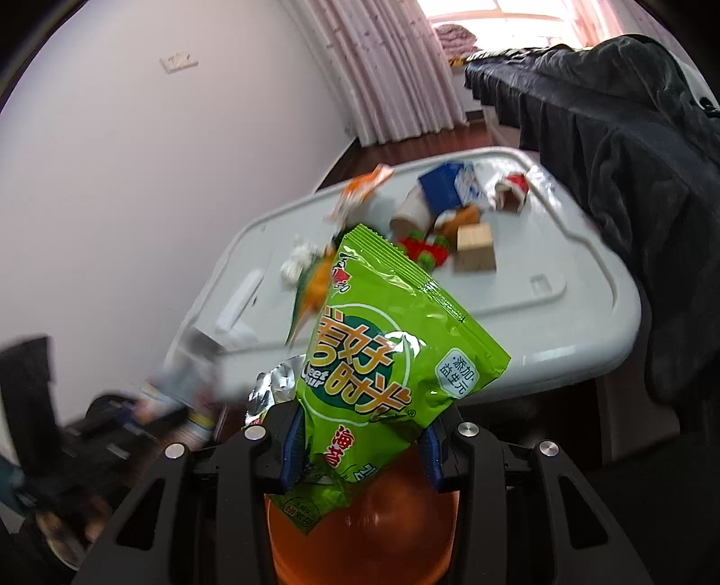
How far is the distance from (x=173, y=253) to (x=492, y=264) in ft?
2.63

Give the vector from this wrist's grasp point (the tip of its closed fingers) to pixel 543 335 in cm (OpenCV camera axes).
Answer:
(14.8, -1.7, 6.5)

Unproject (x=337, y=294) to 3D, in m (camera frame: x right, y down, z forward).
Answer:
(-0.008, -0.006, 0.090)

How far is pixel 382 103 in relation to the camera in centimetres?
156.1

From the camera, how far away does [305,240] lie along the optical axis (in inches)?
17.92

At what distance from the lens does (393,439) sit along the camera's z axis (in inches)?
3.30

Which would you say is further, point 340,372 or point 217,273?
point 217,273

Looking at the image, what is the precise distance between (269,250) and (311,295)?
0.833 ft

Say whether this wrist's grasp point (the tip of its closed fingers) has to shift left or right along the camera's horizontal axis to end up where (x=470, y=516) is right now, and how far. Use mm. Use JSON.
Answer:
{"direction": "right", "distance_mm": 22}

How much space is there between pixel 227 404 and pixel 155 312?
0.51 m

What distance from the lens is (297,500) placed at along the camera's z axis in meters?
0.09

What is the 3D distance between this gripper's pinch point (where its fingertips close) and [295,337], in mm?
195

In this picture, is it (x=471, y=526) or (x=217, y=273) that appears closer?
(x=471, y=526)

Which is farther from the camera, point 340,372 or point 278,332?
point 278,332

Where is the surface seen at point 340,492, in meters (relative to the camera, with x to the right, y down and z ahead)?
(-0.008, 0.064, 0.083)

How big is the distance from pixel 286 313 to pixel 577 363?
12.71 inches

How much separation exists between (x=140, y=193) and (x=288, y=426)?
2.705 ft

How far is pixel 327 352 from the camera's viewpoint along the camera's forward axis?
87mm

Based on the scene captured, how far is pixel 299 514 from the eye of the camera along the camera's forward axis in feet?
0.28

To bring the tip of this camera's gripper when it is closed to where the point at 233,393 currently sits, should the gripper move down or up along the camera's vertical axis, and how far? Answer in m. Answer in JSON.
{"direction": "down", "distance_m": 0.059}

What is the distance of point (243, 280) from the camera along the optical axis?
45.8cm

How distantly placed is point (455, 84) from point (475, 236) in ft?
6.59

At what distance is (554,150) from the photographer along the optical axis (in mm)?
334

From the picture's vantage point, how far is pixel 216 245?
80.8cm

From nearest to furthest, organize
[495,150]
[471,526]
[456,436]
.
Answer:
[471,526] → [456,436] → [495,150]

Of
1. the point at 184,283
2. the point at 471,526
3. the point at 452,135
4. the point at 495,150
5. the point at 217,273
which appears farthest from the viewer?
the point at 452,135

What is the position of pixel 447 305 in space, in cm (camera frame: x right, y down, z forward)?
(2.8, -0.2, 8.9)
